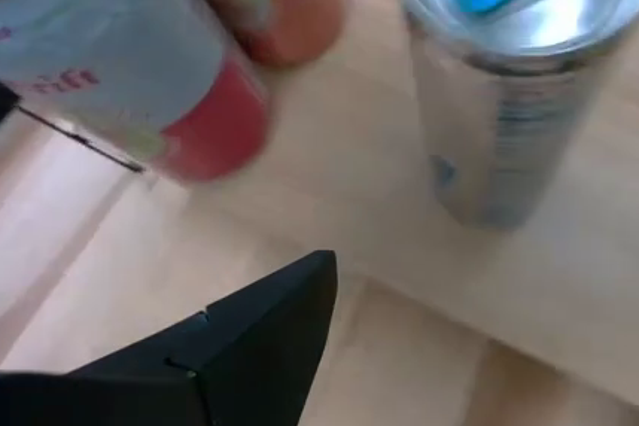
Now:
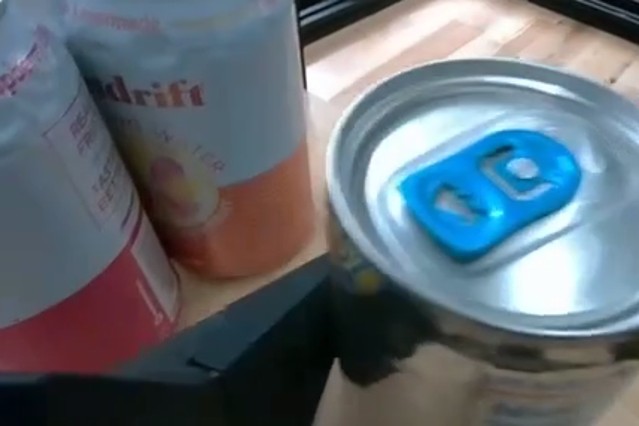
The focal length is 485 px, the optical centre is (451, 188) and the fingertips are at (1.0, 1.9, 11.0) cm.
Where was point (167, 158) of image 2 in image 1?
out of view
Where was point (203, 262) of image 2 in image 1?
[270, 54]
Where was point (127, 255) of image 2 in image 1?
[228, 58]
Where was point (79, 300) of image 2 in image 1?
[213, 95]
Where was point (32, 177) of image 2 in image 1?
[158, 12]
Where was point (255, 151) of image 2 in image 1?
out of view
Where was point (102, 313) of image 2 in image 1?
[229, 103]
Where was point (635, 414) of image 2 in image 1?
[627, 100]
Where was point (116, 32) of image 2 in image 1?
out of view
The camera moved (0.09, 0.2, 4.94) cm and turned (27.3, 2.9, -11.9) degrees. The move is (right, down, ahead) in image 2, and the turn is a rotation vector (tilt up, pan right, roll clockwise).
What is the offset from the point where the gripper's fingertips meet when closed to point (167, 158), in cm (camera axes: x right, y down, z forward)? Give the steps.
Same point in image 1: out of view, so can't triangulate
Depth by eye ≈ 14.4 cm
Right of the camera = (x - centre x) * depth / focal length = (167 - 451) * 14.4 / 485 = -8.4 cm
Down from the camera = (y - centre y) * depth / focal length = (158 - 188) * 14.4 / 485 = -0.9 cm
Offset = (right, down, depth) - fingertips = (-8.4, -0.9, 14.4) - (1.0, 1.9, 11.0) = (-9.4, -2.8, 3.4) cm
Would closing now pinch that exact spot? no
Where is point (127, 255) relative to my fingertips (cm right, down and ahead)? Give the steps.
Same point in image 1: (228, 58)
Lens distortion: small
Corrected for the turn = (228, 58) rotated by (-27.3, -2.9, 11.9) degrees = (213, 246)
Parallax in x = 213 - 127 = 86 px
Pixels from centre = 213 - 451 = -238 px
Depth = (focal length * move right - pixels from centre * move ahead) / parallax = (485 * 0.09 - (-238) * 4.94) / 86 = (43.65 - (-1175.72)) / 86 = 1219.37 / 86 = 14.2 cm
Right of the camera = (x - centre x) * depth / focal length = (127 - 451) * 14.2 / 485 = -9.5 cm
Down from the camera = (y - centre y) * depth / focal length = (255 - 188) * 14.2 / 485 = 2.0 cm
Offset = (right, down, depth) - fingertips = (-9.5, 2.0, 14.2) - (1.0, 1.9, 11.0) = (-10.5, 0.1, 3.2) cm
Would closing now pinch that exact spot? no
